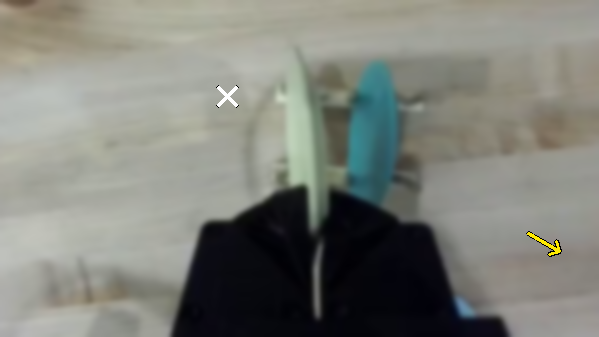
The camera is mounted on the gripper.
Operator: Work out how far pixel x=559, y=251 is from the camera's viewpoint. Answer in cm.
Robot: 36.1 centimetres
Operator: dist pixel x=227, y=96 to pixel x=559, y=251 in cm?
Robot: 32.9 centimetres
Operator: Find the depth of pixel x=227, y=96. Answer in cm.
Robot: 37.2 centimetres
